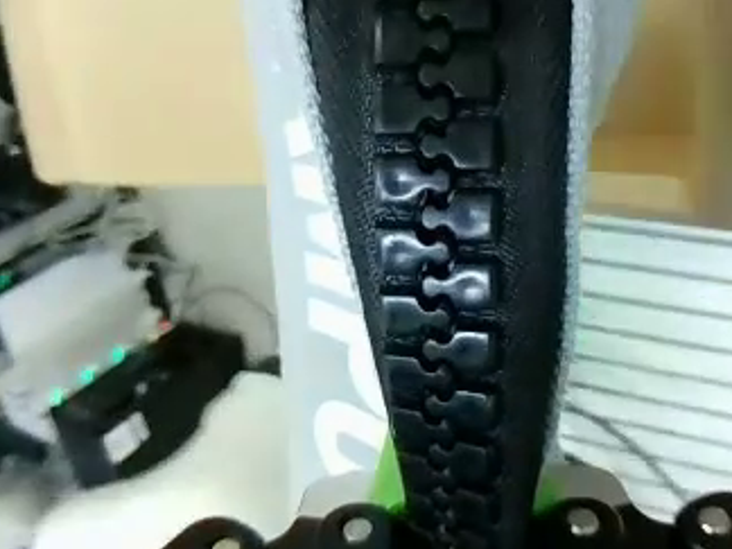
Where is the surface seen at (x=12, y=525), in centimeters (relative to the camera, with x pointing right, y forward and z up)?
(-101.0, 213.5, -72.2)

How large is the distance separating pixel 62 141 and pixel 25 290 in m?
1.682

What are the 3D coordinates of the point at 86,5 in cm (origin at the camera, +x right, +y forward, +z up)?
(-15.7, 42.4, 14.7)

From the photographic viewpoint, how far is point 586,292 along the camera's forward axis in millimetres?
625

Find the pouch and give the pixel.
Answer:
(265, 50)

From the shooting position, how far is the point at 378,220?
0.291 ft

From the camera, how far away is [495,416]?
93 millimetres

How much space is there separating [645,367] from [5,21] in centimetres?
52.4

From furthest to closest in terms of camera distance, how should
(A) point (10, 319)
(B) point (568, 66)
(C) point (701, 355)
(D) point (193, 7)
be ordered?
(A) point (10, 319)
(C) point (701, 355)
(D) point (193, 7)
(B) point (568, 66)

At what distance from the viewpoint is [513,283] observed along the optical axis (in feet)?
0.292

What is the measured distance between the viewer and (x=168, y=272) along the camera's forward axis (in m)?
2.145

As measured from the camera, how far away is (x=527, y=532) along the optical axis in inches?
3.97

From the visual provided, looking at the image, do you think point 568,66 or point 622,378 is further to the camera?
point 622,378

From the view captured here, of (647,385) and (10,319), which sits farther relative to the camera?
(10,319)

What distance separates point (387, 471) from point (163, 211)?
2.006 meters

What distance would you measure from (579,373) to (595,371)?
1.4 centimetres

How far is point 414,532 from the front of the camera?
10.4 centimetres

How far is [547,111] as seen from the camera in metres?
0.085
